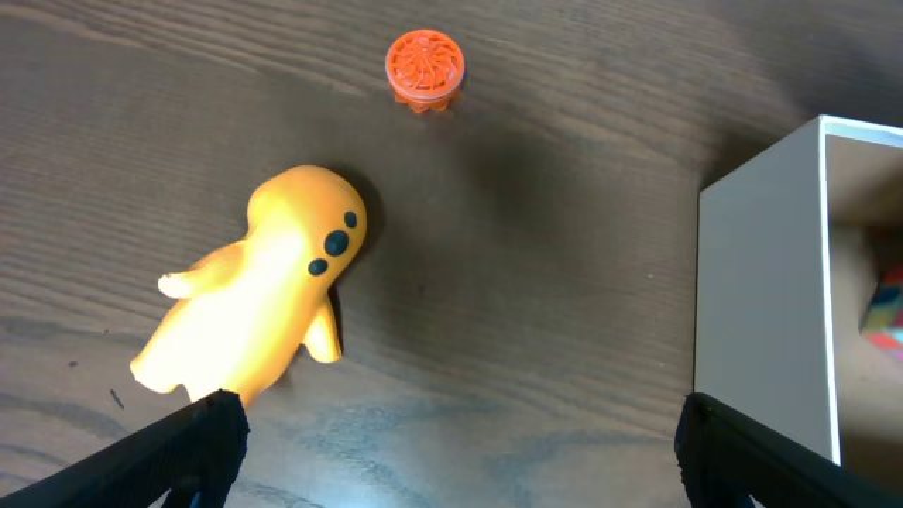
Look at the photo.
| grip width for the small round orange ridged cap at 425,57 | 50 mm |
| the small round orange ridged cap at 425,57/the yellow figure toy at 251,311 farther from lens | the small round orange ridged cap |
